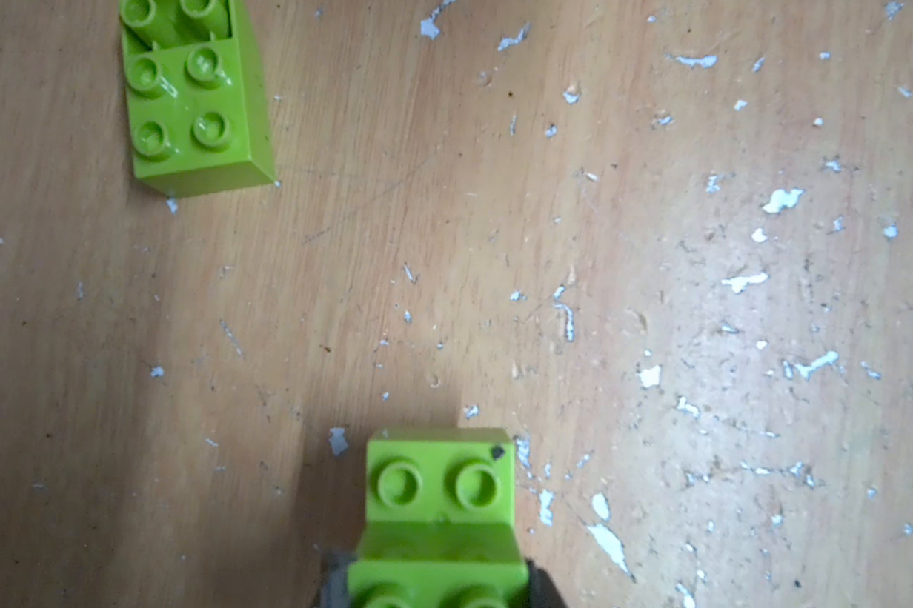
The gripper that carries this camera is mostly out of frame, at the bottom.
Please report the left/right offset of the lime green lego brick at [196, 96] from the gripper. Report lengths in inches. Tell me briefly.
=> 2.3 in to the left, more or less.
Along the tool's pointing axis, how far past the tip is the lime green lego brick at [196, 96] (inches)? Tell me briefly.
=> 2.9 in ahead.
Determine the vertical component, in the gripper camera image, of the lime green lego brick at [196, 96]'s offset from the gripper's pointing line. Report lengths in inches. Tell me briefly.
=> Go 3.0 in up.
